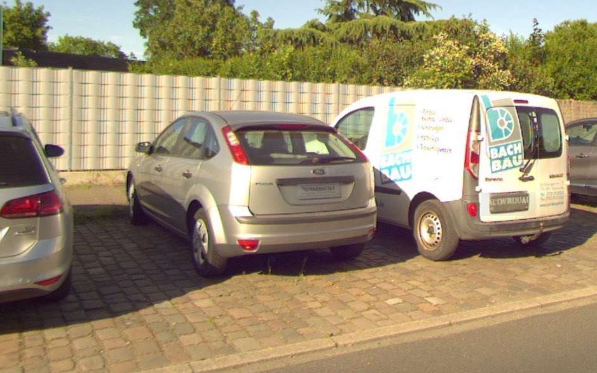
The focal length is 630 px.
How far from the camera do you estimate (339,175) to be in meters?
5.88

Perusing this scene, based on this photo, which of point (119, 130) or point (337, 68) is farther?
point (337, 68)

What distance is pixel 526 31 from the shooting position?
1790cm

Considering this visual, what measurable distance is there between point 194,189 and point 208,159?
289 millimetres

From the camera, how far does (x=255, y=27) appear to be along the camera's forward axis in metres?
20.2

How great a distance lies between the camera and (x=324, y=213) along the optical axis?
5.73 m

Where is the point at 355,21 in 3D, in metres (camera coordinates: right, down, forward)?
(1.74, -4.85, 18.79)

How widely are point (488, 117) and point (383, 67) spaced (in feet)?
34.4

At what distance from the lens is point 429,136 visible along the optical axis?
6.63 m

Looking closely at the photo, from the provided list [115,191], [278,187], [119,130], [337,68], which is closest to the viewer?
[278,187]

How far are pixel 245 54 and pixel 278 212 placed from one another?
45.1 ft

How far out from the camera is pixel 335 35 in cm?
2049

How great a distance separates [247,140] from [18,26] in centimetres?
5837

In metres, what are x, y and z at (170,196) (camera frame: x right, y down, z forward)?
(-1.27, 0.08, 6.55)

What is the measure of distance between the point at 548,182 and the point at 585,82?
12.0 meters

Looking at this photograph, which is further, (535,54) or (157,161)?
(535,54)

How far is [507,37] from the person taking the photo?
60.9 ft

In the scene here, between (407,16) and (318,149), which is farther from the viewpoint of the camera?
(407,16)

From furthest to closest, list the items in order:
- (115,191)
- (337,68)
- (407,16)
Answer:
(407,16), (337,68), (115,191)

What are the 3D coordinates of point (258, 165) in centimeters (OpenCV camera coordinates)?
(-34, -18, 553)

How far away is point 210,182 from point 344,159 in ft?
4.06

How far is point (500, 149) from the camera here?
6327 millimetres

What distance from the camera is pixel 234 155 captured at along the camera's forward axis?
5.79 meters
